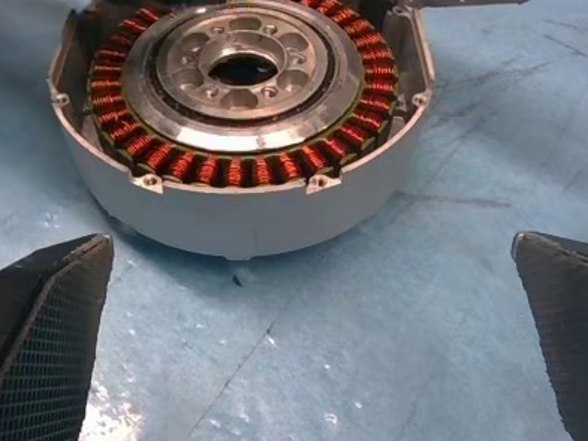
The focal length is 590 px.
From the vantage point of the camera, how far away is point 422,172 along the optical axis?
173 mm

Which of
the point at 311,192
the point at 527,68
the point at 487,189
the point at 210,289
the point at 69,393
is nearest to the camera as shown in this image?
the point at 69,393

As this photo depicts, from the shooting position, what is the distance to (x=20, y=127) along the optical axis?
17.1 centimetres

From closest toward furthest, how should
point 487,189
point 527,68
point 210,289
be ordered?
point 210,289 < point 487,189 < point 527,68

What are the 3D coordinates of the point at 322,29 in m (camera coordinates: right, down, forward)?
(0.008, -0.053, 0.162)

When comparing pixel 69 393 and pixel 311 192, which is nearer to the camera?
pixel 69 393

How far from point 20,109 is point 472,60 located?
14.8cm

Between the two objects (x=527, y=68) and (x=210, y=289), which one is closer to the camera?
(x=210, y=289)

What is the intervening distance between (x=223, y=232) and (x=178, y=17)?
2.75 inches

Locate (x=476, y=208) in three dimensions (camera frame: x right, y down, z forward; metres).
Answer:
(0.050, -0.003, 0.167)

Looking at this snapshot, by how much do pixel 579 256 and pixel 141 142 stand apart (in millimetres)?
96

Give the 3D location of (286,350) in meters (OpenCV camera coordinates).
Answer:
(-0.002, 0.030, 0.140)

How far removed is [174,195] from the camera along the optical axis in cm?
12.4

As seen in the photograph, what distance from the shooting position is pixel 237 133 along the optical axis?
0.140m

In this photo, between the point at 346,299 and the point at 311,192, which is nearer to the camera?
the point at 311,192

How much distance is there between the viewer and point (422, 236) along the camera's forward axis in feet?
0.528

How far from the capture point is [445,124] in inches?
7.24

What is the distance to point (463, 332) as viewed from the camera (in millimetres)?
146

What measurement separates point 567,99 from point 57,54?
0.156 m

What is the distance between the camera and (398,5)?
0.164 m

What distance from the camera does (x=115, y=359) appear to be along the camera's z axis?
0.136m

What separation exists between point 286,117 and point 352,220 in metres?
0.030

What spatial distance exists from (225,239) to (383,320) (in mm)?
44
